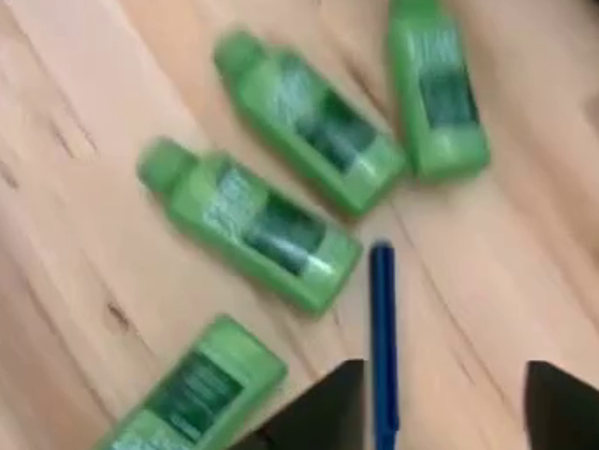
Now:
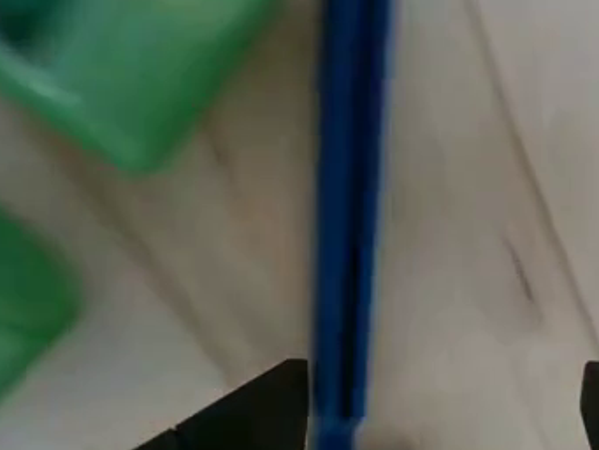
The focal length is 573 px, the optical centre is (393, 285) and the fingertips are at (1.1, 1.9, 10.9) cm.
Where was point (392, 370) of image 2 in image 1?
[409, 402]
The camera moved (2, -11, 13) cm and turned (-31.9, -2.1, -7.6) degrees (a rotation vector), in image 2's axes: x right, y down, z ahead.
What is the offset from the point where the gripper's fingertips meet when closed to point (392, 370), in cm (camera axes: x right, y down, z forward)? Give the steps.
Same point in image 1: (409, 402)
Lens distortion: small
Corrected for the turn = (409, 402) rotated by (31.9, 2.1, 7.6) degrees = (438, 76)
Disparity in y = 76 - 370 = -294 px
Pixels from centre = 76 - 285 = -209 px
Depth = (focal length × move down - pixels from centre × move ahead) / disparity = (573 × (-11) - (-209) × 13) / (-294) = (-6303 - (-2717)) / (-294) = -3586 / (-294) = 12.2 cm
Right of the camera = (x - centre x) × depth / focal length = (392 - 393) × 12.2 / 573 = 0.0 cm
Down from the camera = (y - centre y) × depth / focal length = (370 - 285) × 12.2 / 573 = 1.8 cm
Offset = (right, down, depth) - fingertips = (0.0, 1.8, 12.2) - (1.1, 1.9, 10.9) = (-1.1, -0.1, 1.3) cm
Is that point where the fingertips would close? maybe
